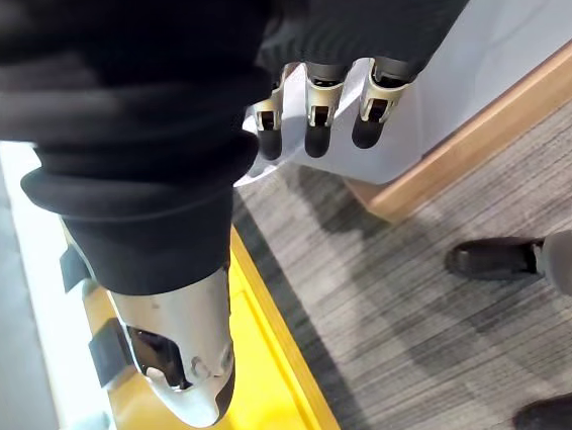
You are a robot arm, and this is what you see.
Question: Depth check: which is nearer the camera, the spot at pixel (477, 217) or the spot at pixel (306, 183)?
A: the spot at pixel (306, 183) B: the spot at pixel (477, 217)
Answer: B: the spot at pixel (477, 217)

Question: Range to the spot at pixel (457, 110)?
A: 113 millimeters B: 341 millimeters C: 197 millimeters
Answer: B: 341 millimeters

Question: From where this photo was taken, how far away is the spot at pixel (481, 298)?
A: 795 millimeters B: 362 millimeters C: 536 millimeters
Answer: C: 536 millimeters

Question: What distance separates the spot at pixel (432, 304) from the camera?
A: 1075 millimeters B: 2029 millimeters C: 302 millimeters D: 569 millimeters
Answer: D: 569 millimeters

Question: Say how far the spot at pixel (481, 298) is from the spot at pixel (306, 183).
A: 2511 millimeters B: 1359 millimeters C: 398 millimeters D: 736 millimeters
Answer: C: 398 millimeters

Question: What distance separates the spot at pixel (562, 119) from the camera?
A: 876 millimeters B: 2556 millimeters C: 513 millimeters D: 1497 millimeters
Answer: C: 513 millimeters

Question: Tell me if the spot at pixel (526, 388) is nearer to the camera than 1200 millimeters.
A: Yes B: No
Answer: A: Yes

